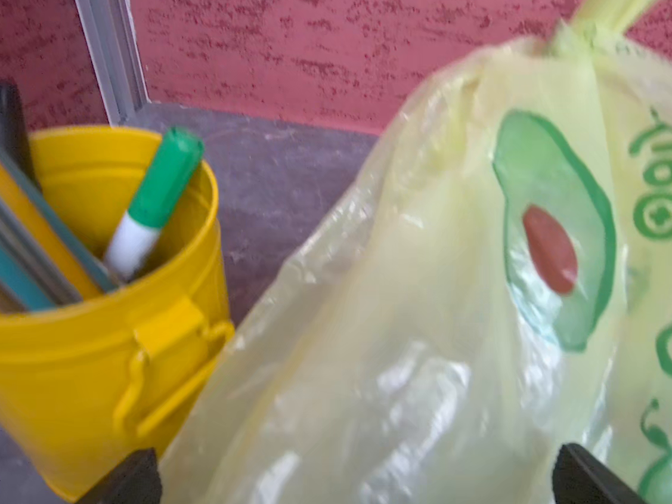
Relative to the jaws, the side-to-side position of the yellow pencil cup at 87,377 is 75 mm left.
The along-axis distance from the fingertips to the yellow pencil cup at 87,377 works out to 22 mm.
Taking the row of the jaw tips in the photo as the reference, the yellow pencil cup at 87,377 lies above it.
